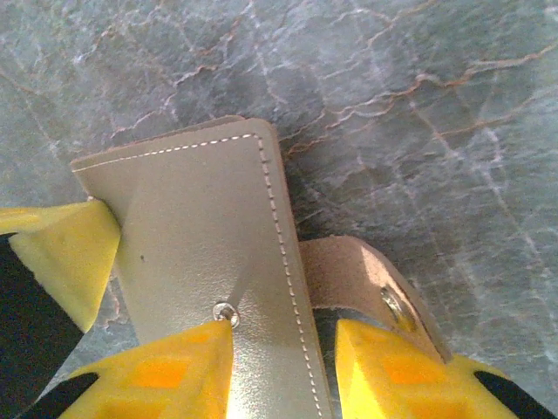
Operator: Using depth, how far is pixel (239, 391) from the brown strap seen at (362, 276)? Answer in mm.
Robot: About 59 millimeters
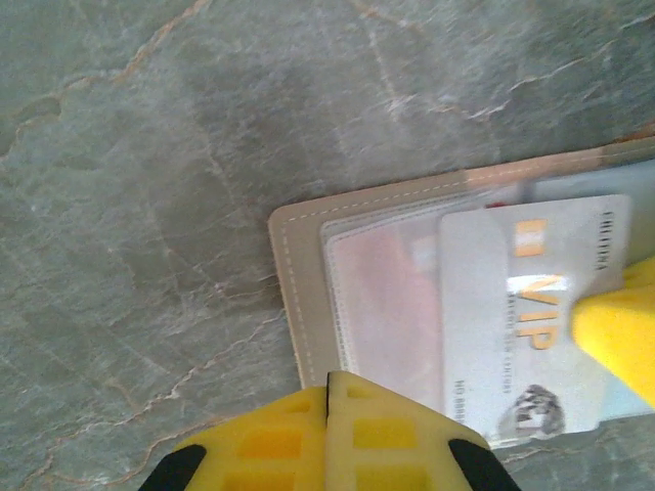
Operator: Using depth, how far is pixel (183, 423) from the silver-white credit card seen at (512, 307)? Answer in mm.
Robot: About 111 millimeters
